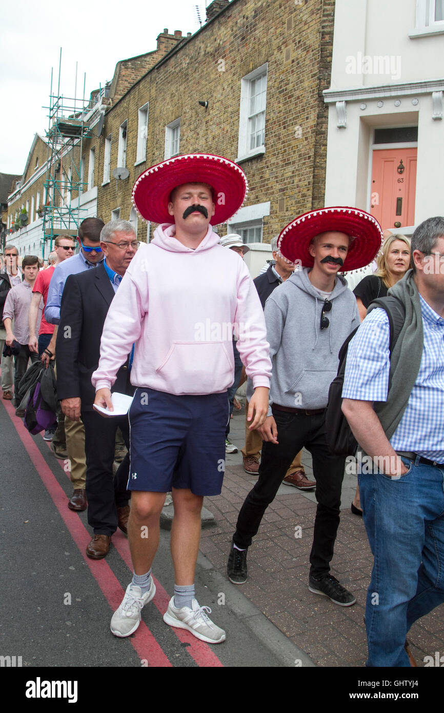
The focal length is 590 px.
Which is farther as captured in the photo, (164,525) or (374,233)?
(164,525)

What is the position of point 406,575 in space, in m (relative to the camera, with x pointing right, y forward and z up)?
(0.71, 2.27, -0.84)

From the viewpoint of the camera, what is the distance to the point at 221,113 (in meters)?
12.8

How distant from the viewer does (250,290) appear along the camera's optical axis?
3.06 m

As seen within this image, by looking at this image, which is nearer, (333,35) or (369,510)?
(369,510)

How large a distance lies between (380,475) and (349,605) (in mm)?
1426

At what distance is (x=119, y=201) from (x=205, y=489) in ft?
58.8

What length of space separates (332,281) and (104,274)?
160cm

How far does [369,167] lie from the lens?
9.65m

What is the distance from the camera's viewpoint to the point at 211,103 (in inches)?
521

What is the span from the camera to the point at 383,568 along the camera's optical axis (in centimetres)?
232

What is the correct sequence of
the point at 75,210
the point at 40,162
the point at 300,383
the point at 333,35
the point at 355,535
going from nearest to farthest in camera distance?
the point at 300,383, the point at 355,535, the point at 333,35, the point at 75,210, the point at 40,162

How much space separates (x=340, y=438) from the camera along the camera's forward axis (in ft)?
8.16

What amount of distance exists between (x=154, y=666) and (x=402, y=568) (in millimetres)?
1283

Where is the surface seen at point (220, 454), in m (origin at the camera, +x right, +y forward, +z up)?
(-0.01, 3.02, -0.50)

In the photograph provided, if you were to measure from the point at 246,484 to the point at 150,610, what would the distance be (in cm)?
230

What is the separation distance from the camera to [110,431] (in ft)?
13.0

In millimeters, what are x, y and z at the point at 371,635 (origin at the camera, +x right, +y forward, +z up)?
(592, 2352, -1105)

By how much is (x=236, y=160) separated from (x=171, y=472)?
403 inches

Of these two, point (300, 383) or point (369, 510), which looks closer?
point (369, 510)

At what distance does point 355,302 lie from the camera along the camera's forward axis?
3.63 metres

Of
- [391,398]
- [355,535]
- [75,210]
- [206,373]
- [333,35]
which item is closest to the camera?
[391,398]

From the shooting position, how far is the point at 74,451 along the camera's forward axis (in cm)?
502
